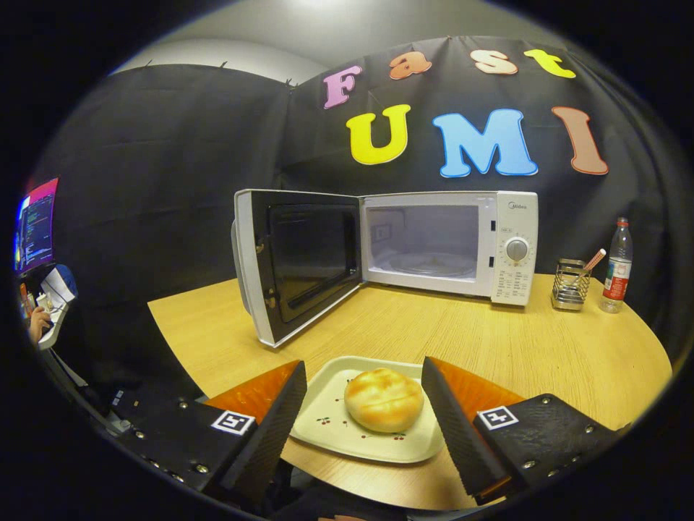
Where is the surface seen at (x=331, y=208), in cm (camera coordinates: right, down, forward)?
(-2.9, -10.9, 42.1)

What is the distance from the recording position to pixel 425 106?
67.0 cm

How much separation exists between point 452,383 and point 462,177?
755 mm

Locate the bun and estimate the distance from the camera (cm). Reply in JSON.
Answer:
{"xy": [384, 399], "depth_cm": 16.7}

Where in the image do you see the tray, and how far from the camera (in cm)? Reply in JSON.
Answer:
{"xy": [327, 428], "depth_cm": 17.4}

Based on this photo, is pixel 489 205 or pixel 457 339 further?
pixel 489 205

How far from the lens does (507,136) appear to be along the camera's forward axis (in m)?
0.52

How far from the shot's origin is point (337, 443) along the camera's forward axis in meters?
0.15

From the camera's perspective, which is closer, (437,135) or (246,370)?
(246,370)

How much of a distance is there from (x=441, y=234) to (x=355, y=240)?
245 mm

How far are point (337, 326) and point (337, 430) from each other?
229 millimetres

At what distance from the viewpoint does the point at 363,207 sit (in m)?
0.52

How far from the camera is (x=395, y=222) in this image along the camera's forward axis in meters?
0.63

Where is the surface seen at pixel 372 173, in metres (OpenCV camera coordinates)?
(0.095, -0.393, 0.868)

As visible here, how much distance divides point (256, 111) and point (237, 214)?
45.42 inches

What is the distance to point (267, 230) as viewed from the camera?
0.29 meters

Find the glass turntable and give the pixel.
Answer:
(425, 264)

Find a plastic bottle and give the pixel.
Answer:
(618,266)

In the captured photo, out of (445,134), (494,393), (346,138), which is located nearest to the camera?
(494,393)

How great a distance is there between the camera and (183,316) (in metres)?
0.46

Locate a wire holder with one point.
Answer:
[570,286]

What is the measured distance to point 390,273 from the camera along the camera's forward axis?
21.55 inches

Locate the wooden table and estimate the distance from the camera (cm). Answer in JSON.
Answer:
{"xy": [543, 346], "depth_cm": 23.3}
